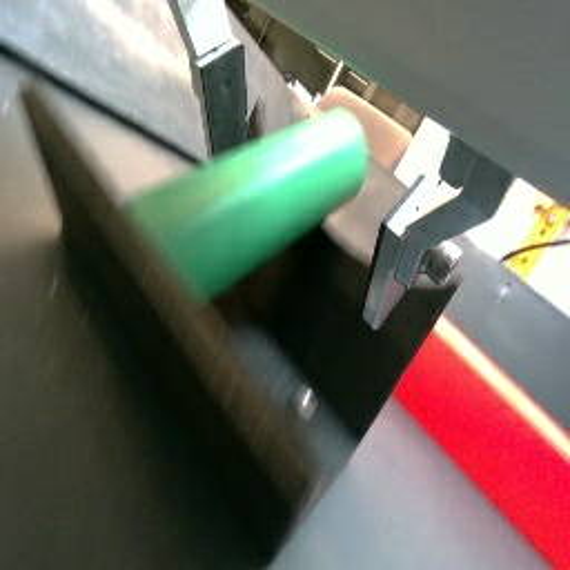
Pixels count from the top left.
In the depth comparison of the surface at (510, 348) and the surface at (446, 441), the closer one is the surface at (446, 441).
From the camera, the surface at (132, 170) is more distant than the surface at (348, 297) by nine centimetres.
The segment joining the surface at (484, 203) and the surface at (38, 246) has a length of fourteen centimetres.
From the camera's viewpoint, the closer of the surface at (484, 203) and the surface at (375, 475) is the surface at (484, 203).
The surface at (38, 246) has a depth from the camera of twelve centimetres.
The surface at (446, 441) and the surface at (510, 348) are thirty-two centimetres apart.
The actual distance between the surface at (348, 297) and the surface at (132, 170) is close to seventeen centimetres.
